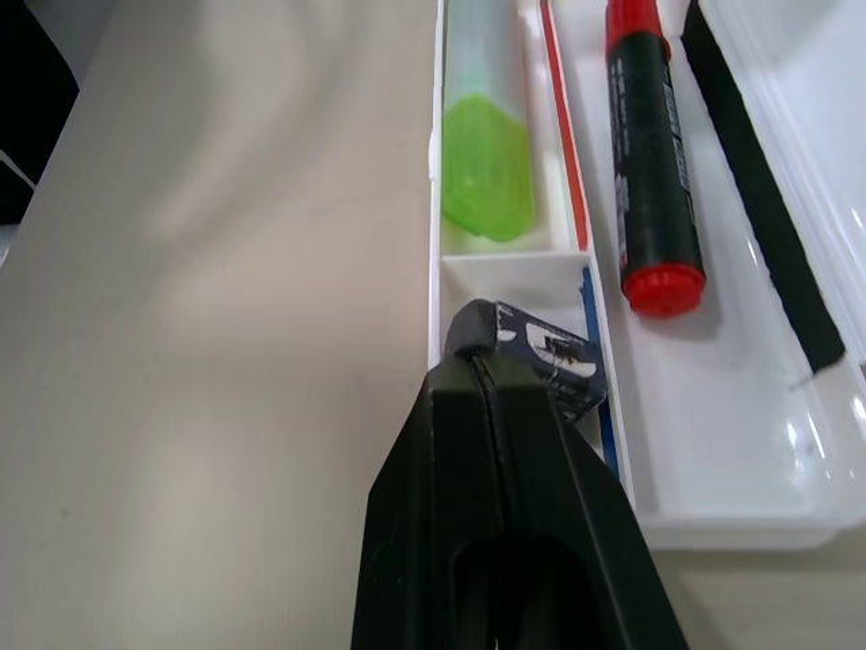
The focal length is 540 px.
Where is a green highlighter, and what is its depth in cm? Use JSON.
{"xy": [489, 202], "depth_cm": 13.0}
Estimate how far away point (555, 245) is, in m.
0.136
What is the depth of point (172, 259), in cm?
16.0
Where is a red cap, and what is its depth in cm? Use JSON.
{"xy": [666, 290], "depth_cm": 11.6}
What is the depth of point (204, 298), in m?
0.151
